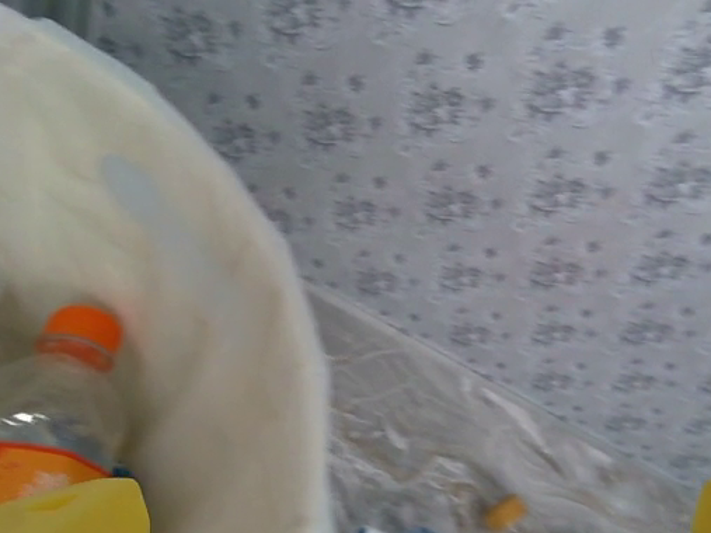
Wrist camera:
Q1. If motion from the small brown cap seen at (505, 511)'s position to the orange cap seen at (86, 324)'s position continued one more equal step, would it end up to the left or right of the orange cap seen at (86, 324)?
A1. Left

Q2. Numbering the items starting from the image's right edge, which gets number 1, the orange cap seen at (86, 324) or the small brown cap seen at (505, 511)?
A2. The small brown cap

Q3. If you ran a tape measure from the lens to each object, which of the orange cap seen at (86, 324) or the small brown cap seen at (505, 511) would give the larger reading?
A3. The small brown cap

